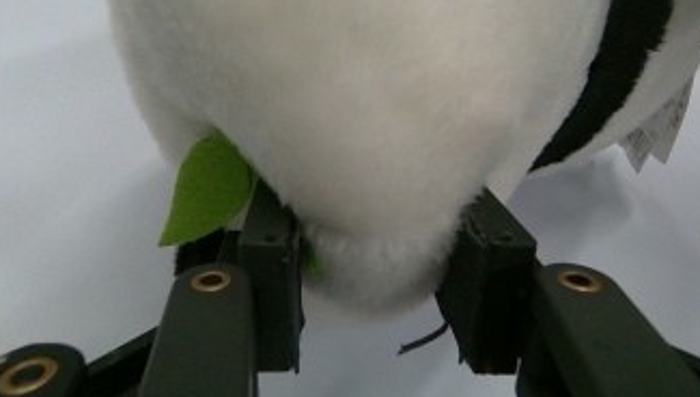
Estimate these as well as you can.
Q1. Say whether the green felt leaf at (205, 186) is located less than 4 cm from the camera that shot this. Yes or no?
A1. No

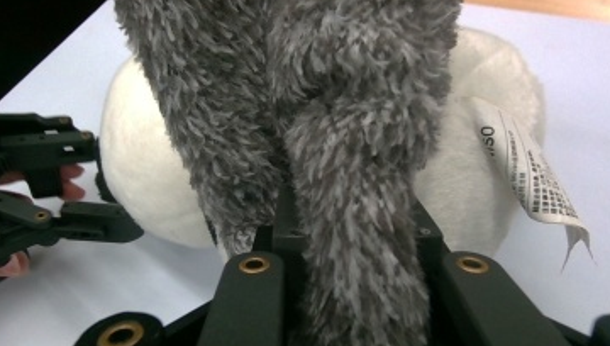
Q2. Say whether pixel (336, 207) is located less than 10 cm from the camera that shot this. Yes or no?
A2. Yes

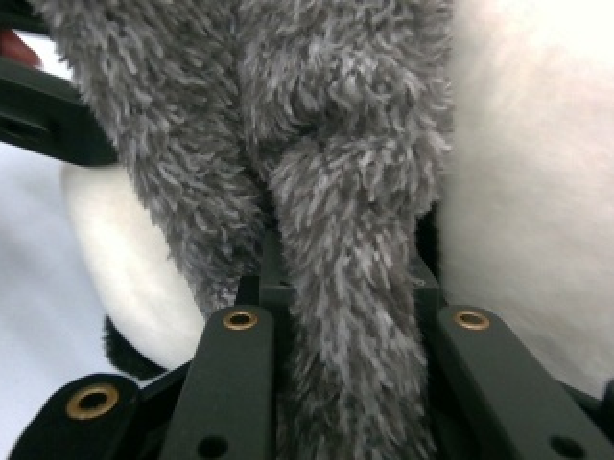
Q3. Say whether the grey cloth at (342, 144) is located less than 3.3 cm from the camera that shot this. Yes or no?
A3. No

